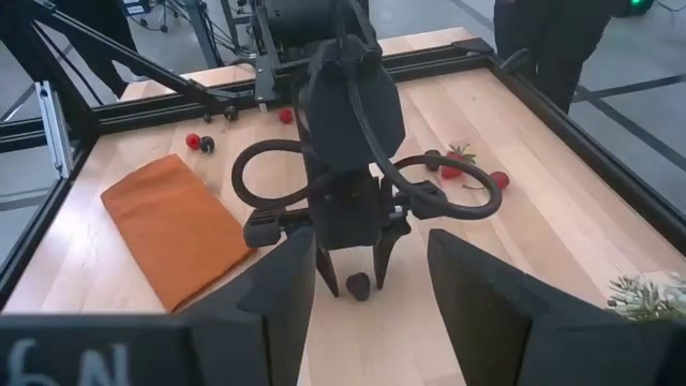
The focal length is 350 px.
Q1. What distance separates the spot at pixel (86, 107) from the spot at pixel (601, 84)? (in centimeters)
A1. 245

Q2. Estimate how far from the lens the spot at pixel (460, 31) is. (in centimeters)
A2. 75

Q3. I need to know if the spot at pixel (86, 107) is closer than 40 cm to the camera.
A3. no

